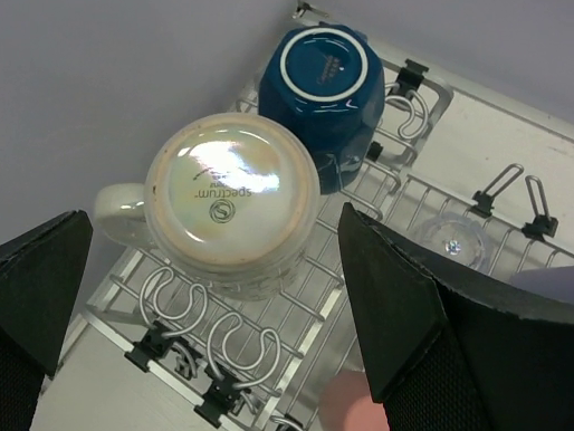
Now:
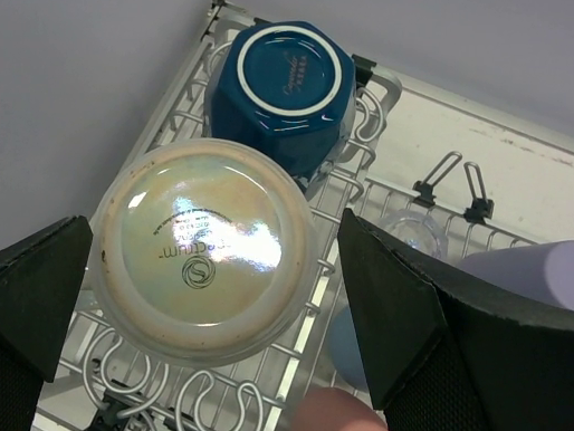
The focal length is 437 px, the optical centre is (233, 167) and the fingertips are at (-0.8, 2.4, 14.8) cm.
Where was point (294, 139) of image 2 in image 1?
[320, 121]
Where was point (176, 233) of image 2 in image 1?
[210, 181]
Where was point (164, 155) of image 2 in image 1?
[209, 122]
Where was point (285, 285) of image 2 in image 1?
[285, 228]
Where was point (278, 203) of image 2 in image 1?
[290, 167]
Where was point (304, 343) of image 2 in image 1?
[328, 311]
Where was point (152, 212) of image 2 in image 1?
[194, 163]
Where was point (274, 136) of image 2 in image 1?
[304, 118]
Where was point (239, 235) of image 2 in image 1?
[257, 187]
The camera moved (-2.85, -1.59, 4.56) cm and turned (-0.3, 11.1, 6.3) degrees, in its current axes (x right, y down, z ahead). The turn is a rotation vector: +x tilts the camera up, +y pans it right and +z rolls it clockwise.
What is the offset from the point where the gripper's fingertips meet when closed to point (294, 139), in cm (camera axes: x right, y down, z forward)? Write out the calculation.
Match in image 1: (320, 121)
Lens distortion: small
Corrected for the turn = (320, 121) rotated by (0.3, -11.1, -6.3) degrees = (229, 115)
Shift in x = 229 - 294 = -65 px
Pixels from centre = 229 - 233 = -4 px
Depth = (focal length * move right - pixels from centre * move ahead) / shift = (437 * (-2.85) - (-4) * 4.56) / (-65) = (-1245.45 - (-18.24)) / (-65) = -1227.21 / (-65) = 18.9 cm
Right of the camera = (x - centre x) * depth / focal length = (294 - 233) * 18.9 / 437 = 2.6 cm
Down from the camera = (y - centre y) * depth / focal length = (139 - 167) * 18.9 / 437 = -1.2 cm
Offset = (right, down, depth) - fingertips = (2.6, -1.2, 18.9) - (-0.8, 2.4, 14.8) = (3.4, -3.6, 4.1) cm
Between the fingers? no
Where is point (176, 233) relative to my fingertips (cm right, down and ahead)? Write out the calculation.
Match in image 1: (210, 181)
Lens distortion: small
Corrected for the turn = (210, 181) rotated by (0.3, -11.1, -6.3) degrees = (125, 186)
Shift in x = 125 - 176 = -51 px
Pixels from centre = 125 - 233 = -108 px
Depth = (focal length * move right - pixels from centre * move ahead) / shift = (437 * (-2.85) - (-108) * 4.56) / (-51) = (-1245.45 - (-492.48)) / (-51) = -752.97 / (-51) = 14.8 cm
Right of the camera = (x - centre x) * depth / focal length = (176 - 233) * 14.8 / 437 = -1.9 cm
Down from the camera = (y - centre y) * depth / focal length = (233 - 167) * 14.8 / 437 = 2.2 cm
Offset = (right, down, depth) - fingertips = (-1.9, 2.2, 14.8) - (-0.8, 2.4, 14.8) = (-1.1, -0.2, 0.0) cm
Between the fingers? yes
